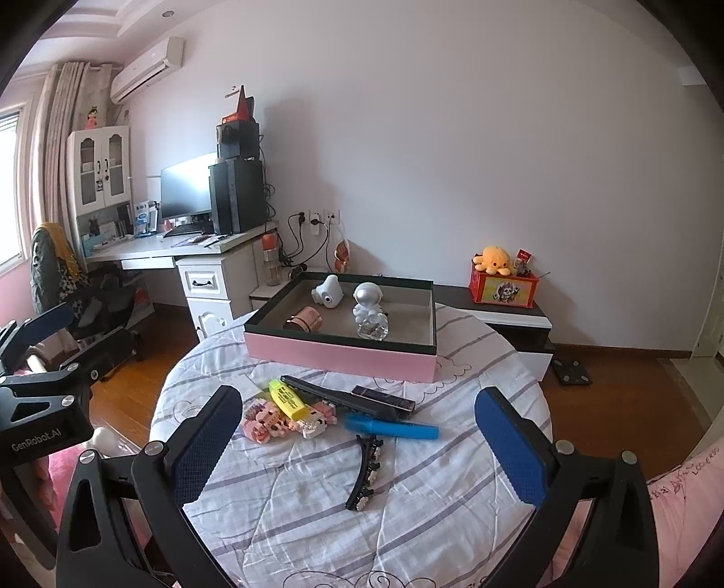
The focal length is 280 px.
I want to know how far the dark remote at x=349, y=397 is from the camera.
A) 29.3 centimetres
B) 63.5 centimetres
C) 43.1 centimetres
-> A) 29.3 centimetres
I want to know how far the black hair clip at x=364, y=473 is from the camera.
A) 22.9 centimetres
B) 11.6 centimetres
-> A) 22.9 centimetres
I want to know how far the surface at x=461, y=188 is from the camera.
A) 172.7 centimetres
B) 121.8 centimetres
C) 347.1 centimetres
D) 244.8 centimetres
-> B) 121.8 centimetres
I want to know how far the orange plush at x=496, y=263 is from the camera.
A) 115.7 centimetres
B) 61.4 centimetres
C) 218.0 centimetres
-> A) 115.7 centimetres
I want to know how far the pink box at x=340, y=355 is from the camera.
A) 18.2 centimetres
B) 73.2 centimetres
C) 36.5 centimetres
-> C) 36.5 centimetres
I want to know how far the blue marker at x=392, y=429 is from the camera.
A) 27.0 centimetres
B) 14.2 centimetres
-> A) 27.0 centimetres
